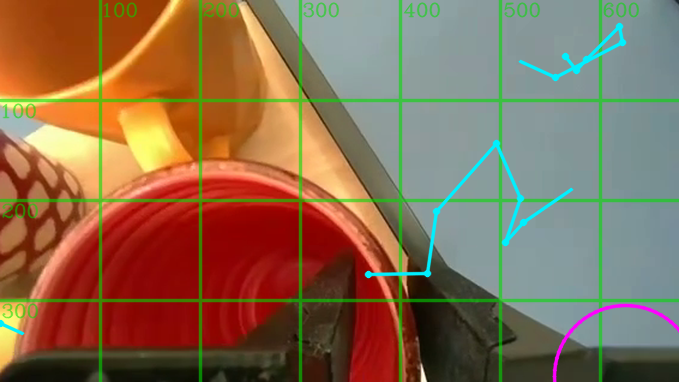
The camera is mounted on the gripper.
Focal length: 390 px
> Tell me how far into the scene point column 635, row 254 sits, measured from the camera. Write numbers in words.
Three hundred six millimetres.
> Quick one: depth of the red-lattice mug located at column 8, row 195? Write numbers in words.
One hundred forty-eight millimetres.
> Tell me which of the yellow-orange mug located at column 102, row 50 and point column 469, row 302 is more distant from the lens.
The yellow-orange mug located at column 102, row 50.
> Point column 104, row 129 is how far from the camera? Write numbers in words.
One hundred twenty-three millimetres.
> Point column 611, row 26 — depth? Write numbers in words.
Three hundred thirty-eight millimetres.
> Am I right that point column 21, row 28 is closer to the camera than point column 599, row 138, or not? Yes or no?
Yes.
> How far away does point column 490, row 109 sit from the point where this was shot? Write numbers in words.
Three hundred thirty-six millimetres.
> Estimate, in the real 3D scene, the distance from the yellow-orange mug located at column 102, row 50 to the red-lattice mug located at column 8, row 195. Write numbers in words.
Sixty-seven millimetres.
